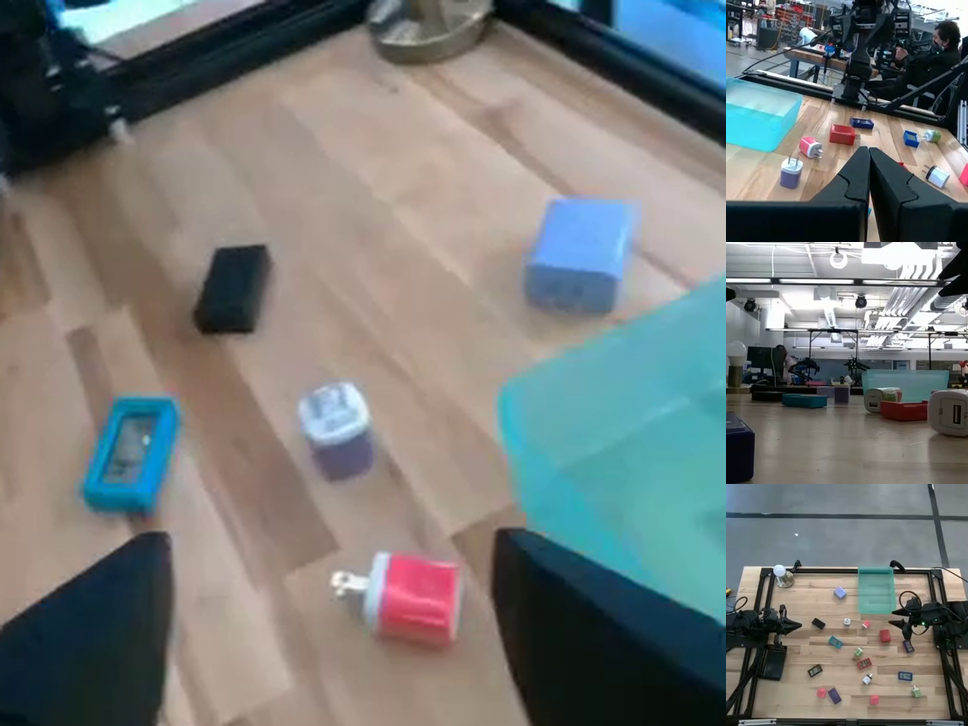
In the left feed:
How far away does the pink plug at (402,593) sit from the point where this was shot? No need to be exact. approximately 31 centimeters
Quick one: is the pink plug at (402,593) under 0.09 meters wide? yes
